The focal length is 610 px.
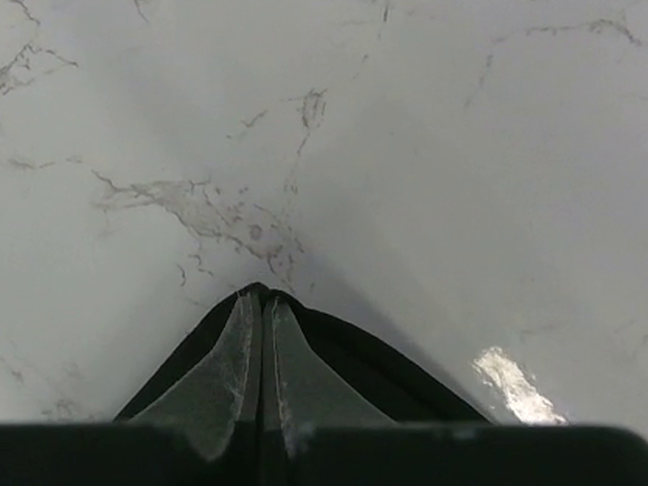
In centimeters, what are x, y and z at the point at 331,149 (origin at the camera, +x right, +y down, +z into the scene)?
(0.2, -2.9, 19.1)

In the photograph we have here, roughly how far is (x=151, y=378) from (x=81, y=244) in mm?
51

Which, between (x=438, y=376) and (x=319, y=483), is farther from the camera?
(x=438, y=376)

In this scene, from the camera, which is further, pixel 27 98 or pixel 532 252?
pixel 27 98

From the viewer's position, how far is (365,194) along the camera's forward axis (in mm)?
189

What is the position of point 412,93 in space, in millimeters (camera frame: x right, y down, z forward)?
(27, -46, 189)

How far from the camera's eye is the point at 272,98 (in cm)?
19.4

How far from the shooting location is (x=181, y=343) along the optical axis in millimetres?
192

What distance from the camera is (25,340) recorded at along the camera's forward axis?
0.200 m

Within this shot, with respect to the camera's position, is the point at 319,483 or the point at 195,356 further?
the point at 195,356

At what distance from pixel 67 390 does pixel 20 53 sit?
11.9 centimetres

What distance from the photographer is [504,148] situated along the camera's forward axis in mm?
185

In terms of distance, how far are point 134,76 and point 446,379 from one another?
14.0cm

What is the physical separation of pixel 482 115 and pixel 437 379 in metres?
0.080

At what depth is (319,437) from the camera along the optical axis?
0.035 m

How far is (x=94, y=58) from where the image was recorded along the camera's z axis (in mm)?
202

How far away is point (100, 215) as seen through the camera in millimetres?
199

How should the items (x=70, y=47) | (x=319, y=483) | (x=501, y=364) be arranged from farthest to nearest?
(x=70, y=47) > (x=501, y=364) > (x=319, y=483)

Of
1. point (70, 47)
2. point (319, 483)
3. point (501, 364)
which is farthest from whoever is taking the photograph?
point (70, 47)

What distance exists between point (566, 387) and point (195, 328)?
112 mm

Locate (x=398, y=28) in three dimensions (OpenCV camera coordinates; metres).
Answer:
(0.023, -0.067, 0.191)

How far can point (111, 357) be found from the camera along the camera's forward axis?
196 mm

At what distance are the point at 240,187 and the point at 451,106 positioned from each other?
0.230 feet
